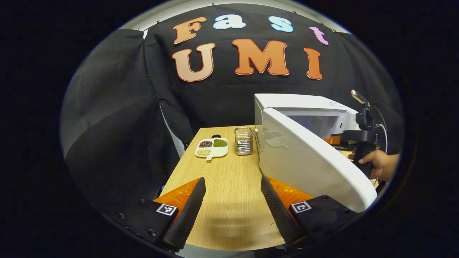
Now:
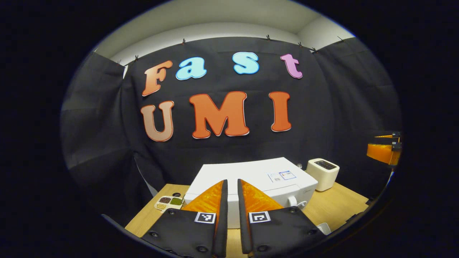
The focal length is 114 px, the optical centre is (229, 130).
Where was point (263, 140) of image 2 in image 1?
[300, 83]
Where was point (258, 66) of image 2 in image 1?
[292, 28]
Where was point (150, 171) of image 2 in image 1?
[179, 119]
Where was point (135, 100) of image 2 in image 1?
[162, 52]
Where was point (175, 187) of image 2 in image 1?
[212, 130]
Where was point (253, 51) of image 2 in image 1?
[285, 18]
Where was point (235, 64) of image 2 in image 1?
[272, 23]
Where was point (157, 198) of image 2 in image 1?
[195, 144]
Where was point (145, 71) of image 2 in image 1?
[174, 27]
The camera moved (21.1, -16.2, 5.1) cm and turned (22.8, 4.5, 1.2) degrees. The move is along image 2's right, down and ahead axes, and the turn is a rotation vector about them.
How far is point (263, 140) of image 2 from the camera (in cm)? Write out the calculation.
In image 1: (300, 83)
Lens distortion: too large to triangulate
Depth ≈ 72.2 cm
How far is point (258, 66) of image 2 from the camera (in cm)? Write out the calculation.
In image 1: (292, 28)
Lens distortion: too large to triangulate
Depth ≈ 65.7 cm
